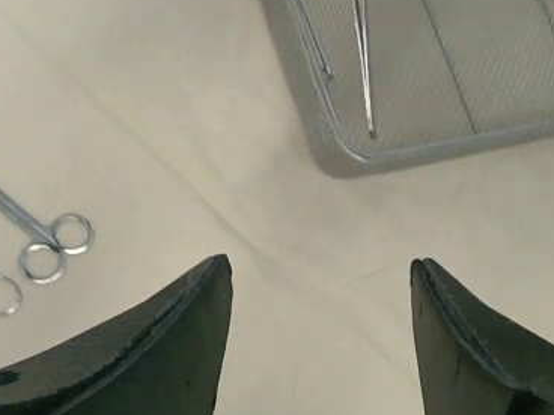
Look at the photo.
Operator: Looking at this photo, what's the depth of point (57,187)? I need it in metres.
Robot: about 0.431 metres
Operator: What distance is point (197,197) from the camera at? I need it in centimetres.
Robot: about 45.4 centimetres
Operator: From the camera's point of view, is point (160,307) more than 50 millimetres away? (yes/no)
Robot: yes
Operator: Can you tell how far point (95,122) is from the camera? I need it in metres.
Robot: about 0.452 metres
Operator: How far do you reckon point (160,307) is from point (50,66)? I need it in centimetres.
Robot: about 39.6 centimetres
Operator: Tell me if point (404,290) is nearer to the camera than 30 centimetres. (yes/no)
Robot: no
